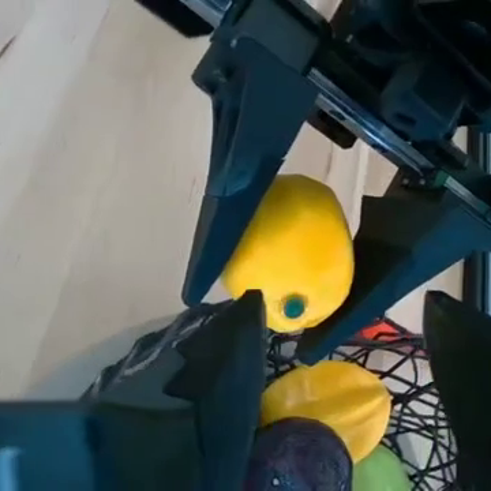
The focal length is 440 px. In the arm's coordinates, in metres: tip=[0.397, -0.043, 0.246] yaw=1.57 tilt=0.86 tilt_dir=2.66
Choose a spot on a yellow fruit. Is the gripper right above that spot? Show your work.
Yellow fruit: at (292, 259)
Spot straight below the gripper: (281, 339)
Offset right in the picture ≈ -0.003 m
Offset up in the picture ≈ 0.022 m
Picture right, in the arm's axes = (cos(yaw), sin(yaw)) = (cos(1.57), sin(1.57)) = (0.001, 1.000)
Picture up, in the arm's axes = (-sin(yaw), cos(yaw)) = (-1.000, 0.001)
Move = offset right × picture right + offset up × picture up = -0.003 × (0.001, 1.000) + 0.022 × (-1.000, 0.001) = (-0.022, -0.003) m
New position = tip + move = (0.397, -0.043) + (-0.022, -0.003) = (0.375, -0.046) m
Distance to move = √((-0.022)² + (-0.003)²) = 0.022 m
Lined up (within 0.02 m)? 0.022 ≥ 0.02, so no
